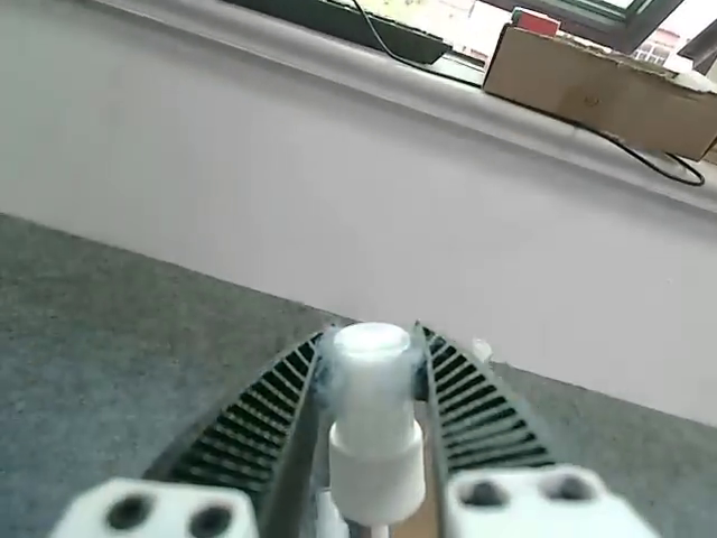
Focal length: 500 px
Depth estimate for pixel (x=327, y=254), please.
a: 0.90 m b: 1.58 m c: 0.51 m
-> c
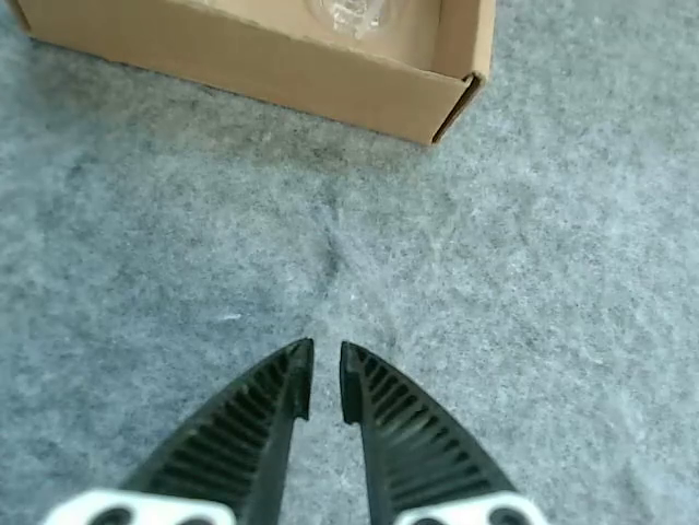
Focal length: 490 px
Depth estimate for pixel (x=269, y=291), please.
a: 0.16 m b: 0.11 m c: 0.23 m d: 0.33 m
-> a
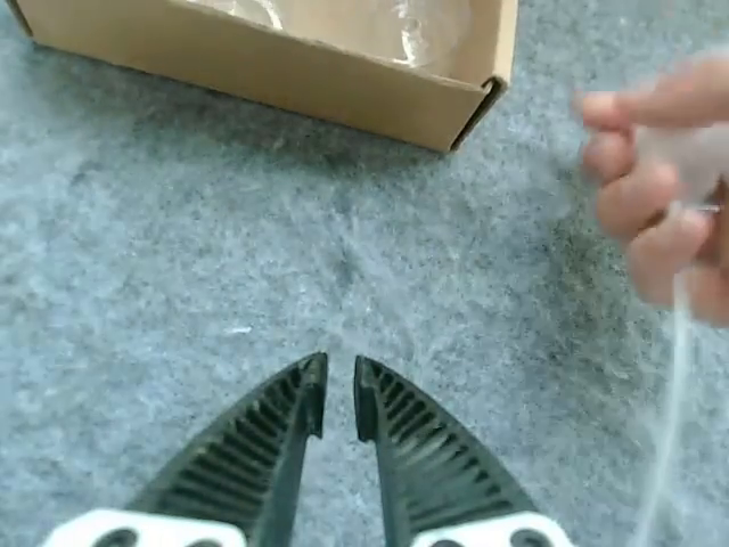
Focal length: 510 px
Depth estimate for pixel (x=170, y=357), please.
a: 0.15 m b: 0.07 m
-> a
